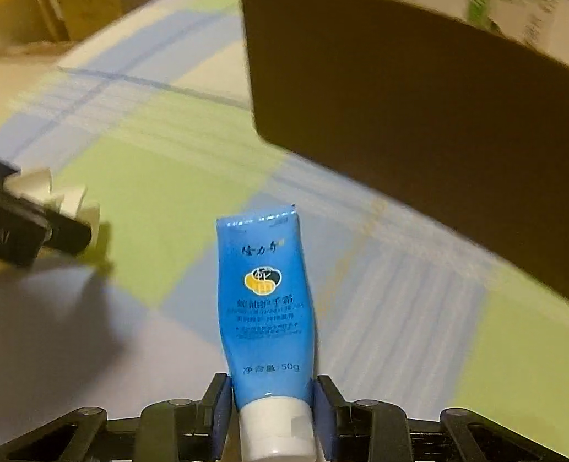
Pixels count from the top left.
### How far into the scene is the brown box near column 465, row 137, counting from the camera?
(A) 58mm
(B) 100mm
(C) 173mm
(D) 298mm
(C) 173mm

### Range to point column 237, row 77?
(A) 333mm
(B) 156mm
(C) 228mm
(A) 333mm

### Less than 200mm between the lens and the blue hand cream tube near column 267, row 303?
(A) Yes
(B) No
(A) Yes

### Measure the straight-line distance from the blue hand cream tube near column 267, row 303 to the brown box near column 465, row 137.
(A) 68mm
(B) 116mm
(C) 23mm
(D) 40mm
(B) 116mm

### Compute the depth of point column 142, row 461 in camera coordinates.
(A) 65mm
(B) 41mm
(A) 65mm

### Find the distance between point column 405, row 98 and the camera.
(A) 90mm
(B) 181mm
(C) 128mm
(B) 181mm

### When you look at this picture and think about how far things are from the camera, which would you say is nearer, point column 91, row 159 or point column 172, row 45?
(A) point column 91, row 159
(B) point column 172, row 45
(A) point column 91, row 159

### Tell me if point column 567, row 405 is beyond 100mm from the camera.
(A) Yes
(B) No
(A) Yes

